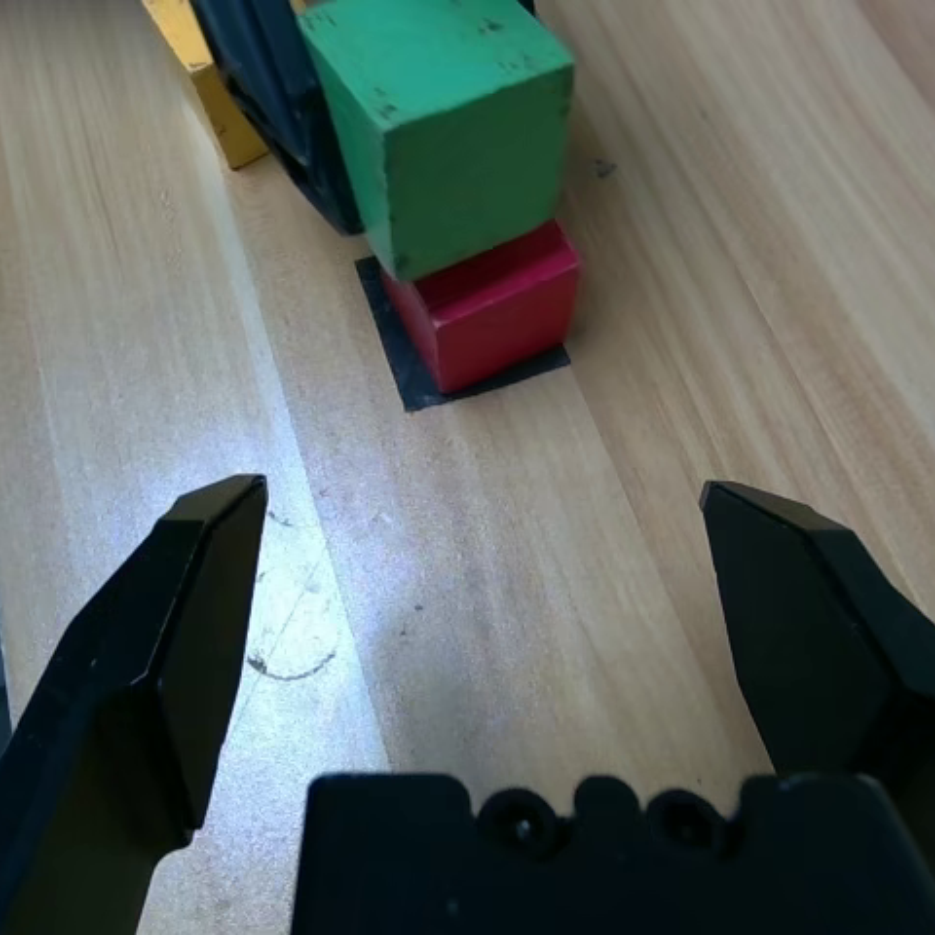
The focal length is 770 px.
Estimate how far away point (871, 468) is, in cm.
20.2
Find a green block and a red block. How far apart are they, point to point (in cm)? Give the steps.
Green block: at (450, 92), depth ≈ 13.6 cm
Red block: at (493, 310), depth ≈ 18.6 cm
Gap across the image ≈ 3.1 cm
Depth gap = 18.6 − 13.6 = 5.0 cm
Distance = √(gap across the image² + depth gap²) = √(3.1² + 5.0²) = 5.9 cm
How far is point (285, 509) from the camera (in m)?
0.210
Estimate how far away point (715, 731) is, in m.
0.183
